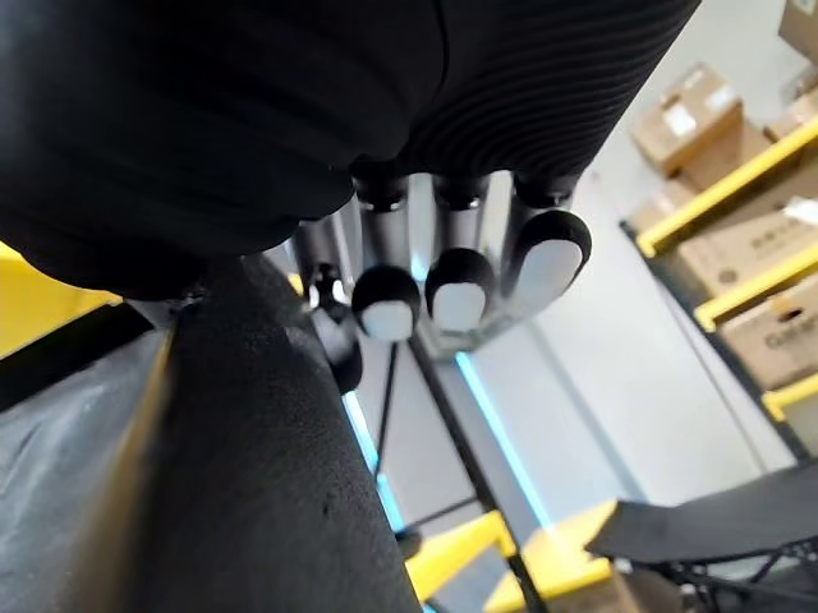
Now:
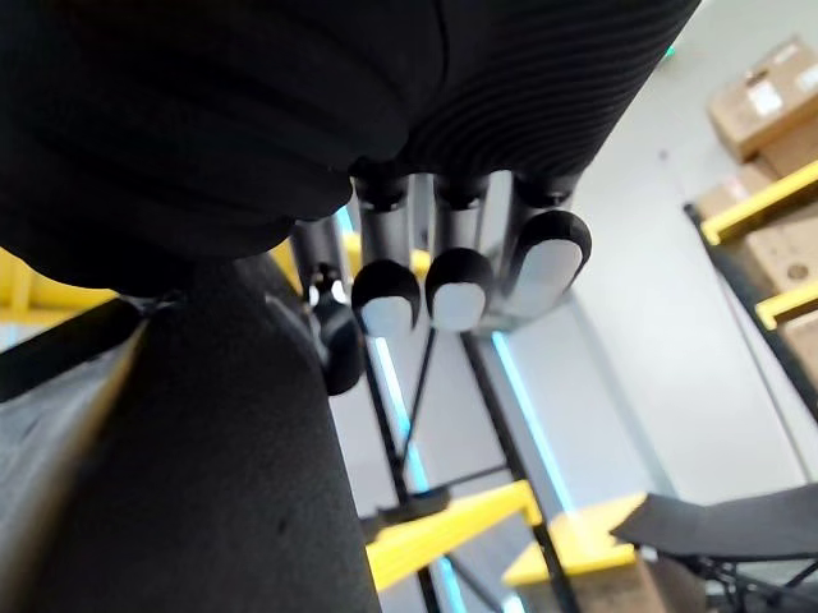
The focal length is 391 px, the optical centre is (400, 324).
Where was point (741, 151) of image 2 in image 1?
[665, 169]
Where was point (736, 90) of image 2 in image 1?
[654, 114]
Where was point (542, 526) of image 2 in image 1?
[516, 556]
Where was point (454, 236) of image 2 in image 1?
on the gripper
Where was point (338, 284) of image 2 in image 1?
on the gripper
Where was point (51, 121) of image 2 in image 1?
on the gripper
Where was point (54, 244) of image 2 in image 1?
on the gripper
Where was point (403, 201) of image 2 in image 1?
on the gripper
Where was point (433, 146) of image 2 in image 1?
on the gripper
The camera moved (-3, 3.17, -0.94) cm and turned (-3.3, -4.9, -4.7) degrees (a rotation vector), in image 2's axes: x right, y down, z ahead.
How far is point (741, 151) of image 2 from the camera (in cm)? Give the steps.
Match in image 1: (665, 169)
Lens distortion: small
With the camera's turn undone = (665, 169) rotated by (3.3, 4.9, 4.7) degrees = (739, 157)
Disparity in y = 157 - 151 = 6 px, too small to triangulate
Depth ≈ 146.3 cm
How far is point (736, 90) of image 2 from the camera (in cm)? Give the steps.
Match in image 1: (654, 114)
Lens distortion: small
With the camera's turn undone = (654, 114) rotated by (3.3, 4.9, 4.7) degrees = (734, 94)
Disparity in y = 94 - 90 = 4 px, too small to triangulate
Depth ≈ 140.1 cm
